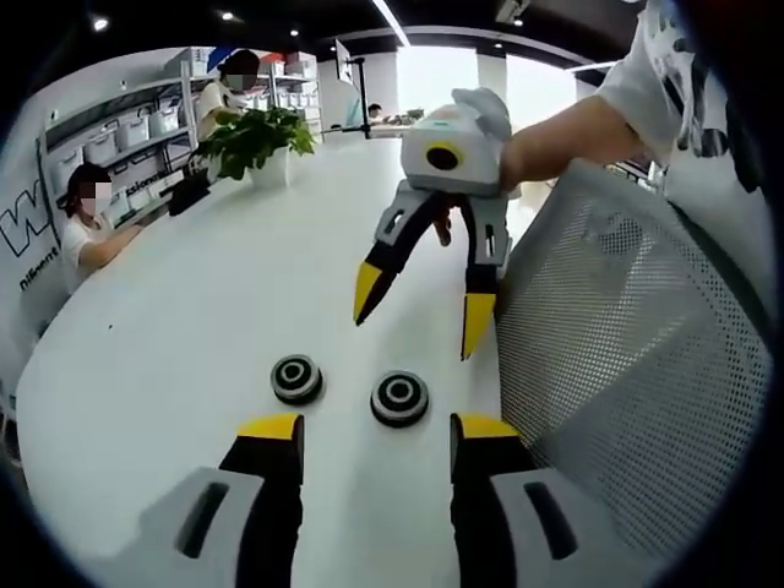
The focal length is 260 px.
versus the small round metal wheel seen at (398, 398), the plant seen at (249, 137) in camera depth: farther
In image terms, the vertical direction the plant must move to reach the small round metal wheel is down.
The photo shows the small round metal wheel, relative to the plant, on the right.
